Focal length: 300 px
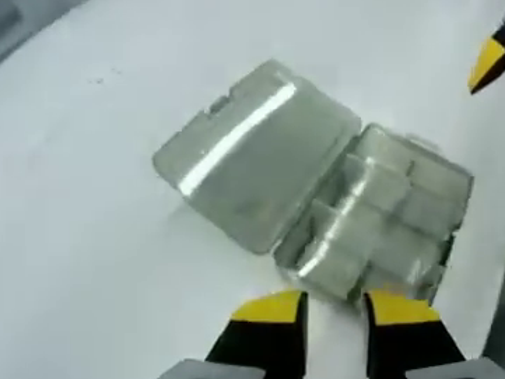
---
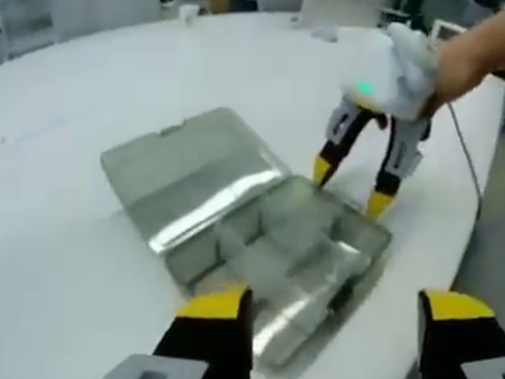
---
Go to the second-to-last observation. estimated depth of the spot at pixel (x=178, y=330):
227 mm.
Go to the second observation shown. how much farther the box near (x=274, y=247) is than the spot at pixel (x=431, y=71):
115 mm.
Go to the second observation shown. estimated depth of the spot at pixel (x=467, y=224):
318 mm.
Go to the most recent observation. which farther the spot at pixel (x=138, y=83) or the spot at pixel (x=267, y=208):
The spot at pixel (x=138, y=83).
